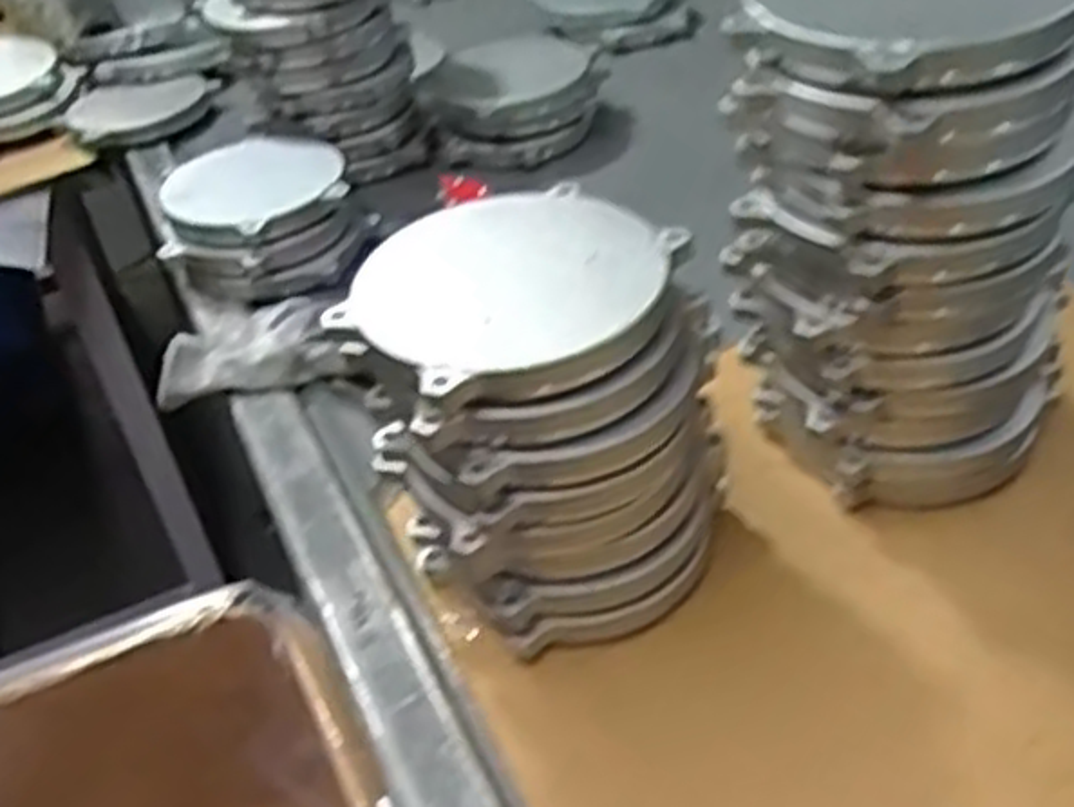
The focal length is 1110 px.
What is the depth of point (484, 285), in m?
0.466
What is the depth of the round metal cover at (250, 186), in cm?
81.3
